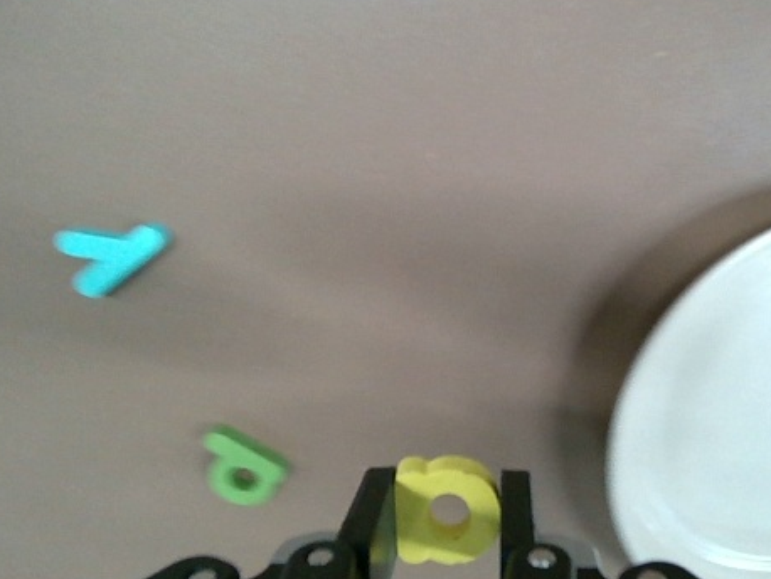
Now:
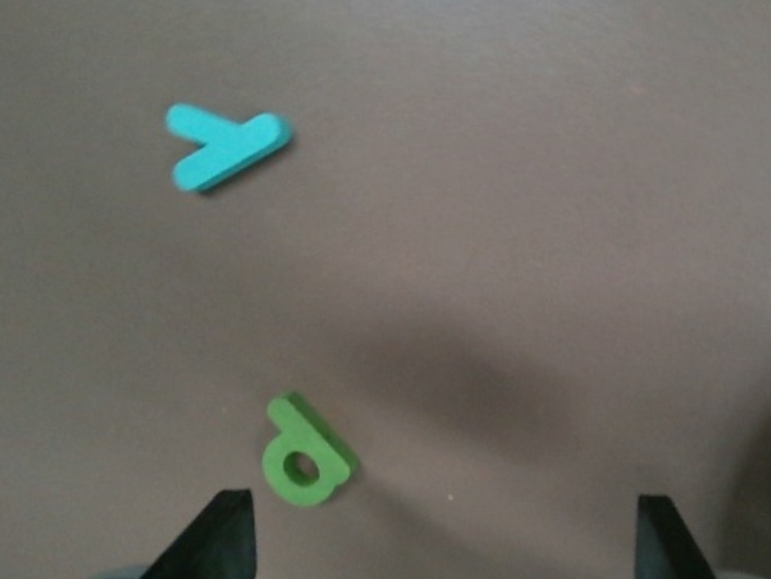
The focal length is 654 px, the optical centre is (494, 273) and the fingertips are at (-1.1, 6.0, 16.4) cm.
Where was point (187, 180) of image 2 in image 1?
[89, 288]
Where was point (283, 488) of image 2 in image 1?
[232, 496]
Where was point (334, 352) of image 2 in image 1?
[247, 388]
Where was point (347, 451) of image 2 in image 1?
[279, 458]
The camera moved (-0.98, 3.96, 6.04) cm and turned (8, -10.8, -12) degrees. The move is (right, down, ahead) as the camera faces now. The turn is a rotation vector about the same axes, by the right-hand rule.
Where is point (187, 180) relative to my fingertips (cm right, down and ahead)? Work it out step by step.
Same point in image 1: (89, 288)
Lens distortion: small
Corrected for the turn = (89, 288) rotated by (-8, 10.8, 12) degrees = (237, 309)
Shift in y = 309 - 180 = 129 px
Pixels from centre = 309 - 273 = 36 px
Depth = (focal length × move down - pixels from centre × move ahead) / shift = (654 × 3.96 - 36 × 6.04) / 129 = (2589.84 - 217.44) / 129 = 2372.4 / 129 = 18.4 cm
Right of the camera = (x - centre x) × depth / focal length = (187 - 494) × 18.4 / 654 = -8.6 cm
Down from the camera = (y - centre y) × depth / focal length = (180 - 273) × 18.4 / 654 = -2.6 cm
From the fingertips = (right, down, depth) - fingertips = (-8.6, -2.6, 18.4) - (-1.1, 6.0, 16.4) = (-7.5, -8.6, 2.0) cm
Between the fingers? no
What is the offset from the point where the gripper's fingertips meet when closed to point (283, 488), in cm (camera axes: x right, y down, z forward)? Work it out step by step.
Same point in image 1: (232, 496)
Lens distortion: small
Corrected for the turn = (232, 496) rotated by (-8, 10.8, 12) degrees = (308, 538)
Shift in y = 538 - 488 = 50 px
Pixels from centre = 538 - 273 = 265 px
Depth = (focal length × move down - pixels from centre × move ahead) / shift = (654 × 3.96 - 265 × 6.04) / 50 = (2589.84 - 1600.6) / 50 = 989.24 / 50 = 19.8 cm
Right of the camera = (x - centre x) × depth / focal length = (283 - 494) × 19.8 / 654 = -6.4 cm
Down from the camera = (y - centre y) × depth / focal length = (488 - 273) × 19.8 / 654 = 6.5 cm
From the fingertips = (right, down, depth) - fingertips = (-6.4, 6.5, 19.8) - (-1.1, 6.0, 16.4) = (-5.3, 0.5, 3.4) cm
Between the fingers? no
